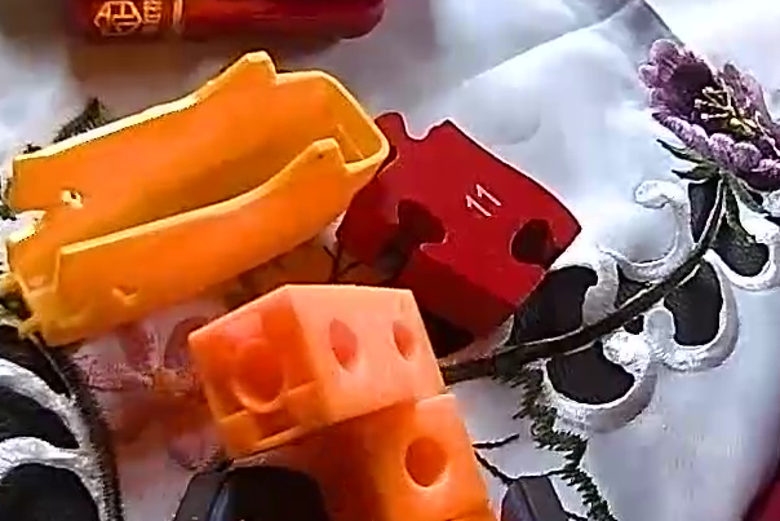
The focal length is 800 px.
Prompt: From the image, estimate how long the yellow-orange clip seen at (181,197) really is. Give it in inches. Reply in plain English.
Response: At its longest, the yellow-orange clip seen at (181,197) measures roughly 2.9 in.

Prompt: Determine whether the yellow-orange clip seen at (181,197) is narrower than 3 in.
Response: yep

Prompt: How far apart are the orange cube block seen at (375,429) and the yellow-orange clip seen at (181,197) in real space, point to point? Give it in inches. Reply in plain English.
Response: From the orange cube block seen at (375,429) to the yellow-orange clip seen at (181,197) it is 2.2 in.

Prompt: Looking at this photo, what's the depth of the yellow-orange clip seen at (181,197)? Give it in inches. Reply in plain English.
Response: Seen from the camera, the yellow-orange clip seen at (181,197) lies at a depth of 5.5 in.

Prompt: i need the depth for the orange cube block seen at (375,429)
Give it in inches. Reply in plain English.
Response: The z-distance from the camera to the orange cube block seen at (375,429) is 4.8 in.

